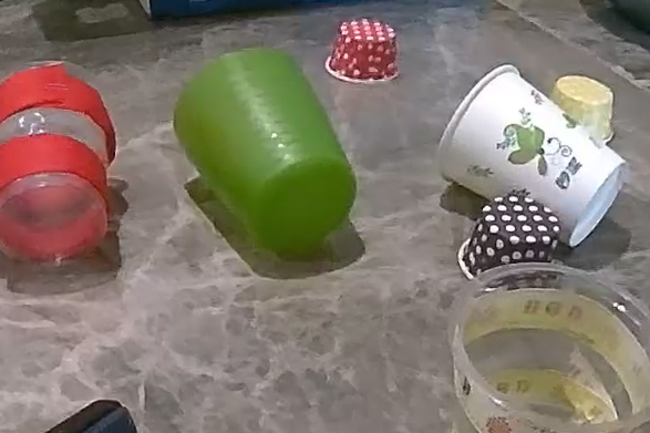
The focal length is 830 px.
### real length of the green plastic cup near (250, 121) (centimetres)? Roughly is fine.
10

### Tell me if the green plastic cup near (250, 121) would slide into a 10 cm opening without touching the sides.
yep

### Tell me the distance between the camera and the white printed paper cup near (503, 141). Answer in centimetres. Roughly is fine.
38

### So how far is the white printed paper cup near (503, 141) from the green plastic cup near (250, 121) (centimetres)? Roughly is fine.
12

